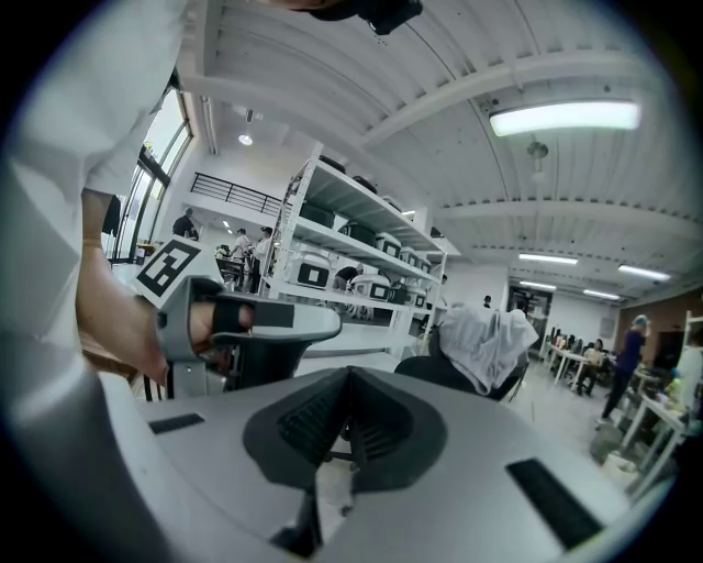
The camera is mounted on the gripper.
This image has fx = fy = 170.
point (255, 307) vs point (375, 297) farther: point (375, 297)
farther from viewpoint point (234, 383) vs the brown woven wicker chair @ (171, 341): not in view
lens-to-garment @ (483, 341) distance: 1.1 ft
